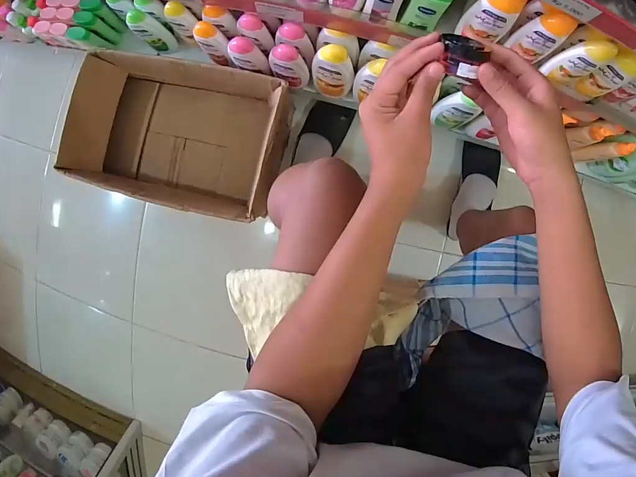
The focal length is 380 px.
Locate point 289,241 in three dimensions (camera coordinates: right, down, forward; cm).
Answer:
(-3.1, 0.3, 41.4)

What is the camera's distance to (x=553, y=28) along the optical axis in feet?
1.23

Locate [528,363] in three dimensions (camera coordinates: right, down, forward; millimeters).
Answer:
(249, 163, 397)

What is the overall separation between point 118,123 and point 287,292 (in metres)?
0.76

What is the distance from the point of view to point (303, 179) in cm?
43.4

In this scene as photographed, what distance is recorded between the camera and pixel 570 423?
0.924ft

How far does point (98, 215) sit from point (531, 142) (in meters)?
2.54

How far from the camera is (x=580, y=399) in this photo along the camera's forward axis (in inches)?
11.43

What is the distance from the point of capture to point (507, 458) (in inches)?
14.66

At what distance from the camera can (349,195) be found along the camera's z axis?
399 millimetres

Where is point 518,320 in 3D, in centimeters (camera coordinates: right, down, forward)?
(23.0, 10.4, 39.7)

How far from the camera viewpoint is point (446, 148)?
0.95 metres

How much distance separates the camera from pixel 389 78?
11.93 inches

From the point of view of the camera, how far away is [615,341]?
29.6 cm

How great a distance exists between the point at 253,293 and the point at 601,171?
92.0 cm

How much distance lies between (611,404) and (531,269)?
19.5 cm
